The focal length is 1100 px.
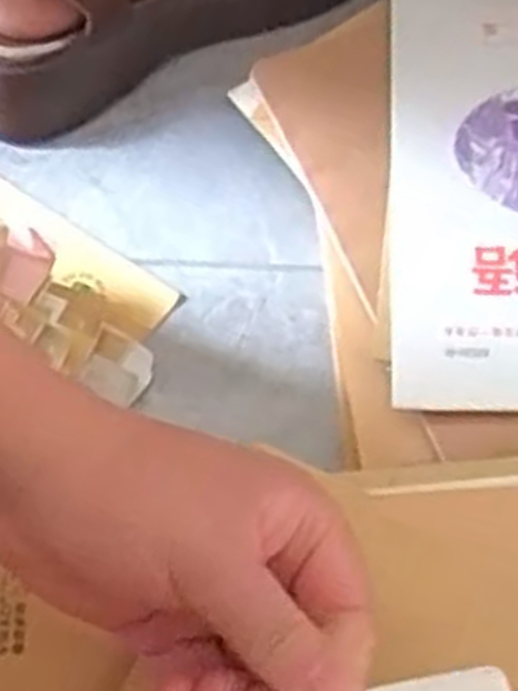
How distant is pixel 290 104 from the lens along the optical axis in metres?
0.573

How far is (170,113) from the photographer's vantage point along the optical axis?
62.3 centimetres

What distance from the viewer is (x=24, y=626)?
432 millimetres

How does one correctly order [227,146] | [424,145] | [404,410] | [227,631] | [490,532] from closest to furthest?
1. [227,631]
2. [490,532]
3. [404,410]
4. [424,145]
5. [227,146]

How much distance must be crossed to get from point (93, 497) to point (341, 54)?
34.4 centimetres

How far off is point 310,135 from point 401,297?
0.108 metres

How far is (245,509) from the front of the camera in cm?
32.9

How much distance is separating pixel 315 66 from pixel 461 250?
5.38 inches

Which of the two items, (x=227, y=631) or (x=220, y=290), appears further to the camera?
(x=220, y=290)

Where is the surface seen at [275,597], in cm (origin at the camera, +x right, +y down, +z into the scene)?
(0.5, 7.3, 32.0)

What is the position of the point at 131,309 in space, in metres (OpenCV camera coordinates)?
(-0.064, -0.018, 0.563)

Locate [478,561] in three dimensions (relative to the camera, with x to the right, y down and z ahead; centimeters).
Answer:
(8.5, 8.3, 42.2)

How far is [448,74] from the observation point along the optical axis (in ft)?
1.850

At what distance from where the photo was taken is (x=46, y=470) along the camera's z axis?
0.314 meters

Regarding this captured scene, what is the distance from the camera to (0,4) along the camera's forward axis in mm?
577

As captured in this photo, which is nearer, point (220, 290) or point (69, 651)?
point (69, 651)

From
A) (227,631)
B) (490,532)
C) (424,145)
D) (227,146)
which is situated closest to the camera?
(227,631)

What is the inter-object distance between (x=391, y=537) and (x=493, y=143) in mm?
221

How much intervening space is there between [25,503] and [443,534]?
182mm

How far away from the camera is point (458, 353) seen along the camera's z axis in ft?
1.625

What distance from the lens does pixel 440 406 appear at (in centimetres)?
48.7

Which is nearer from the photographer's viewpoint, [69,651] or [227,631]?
[227,631]

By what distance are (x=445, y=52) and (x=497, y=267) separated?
13.0 cm
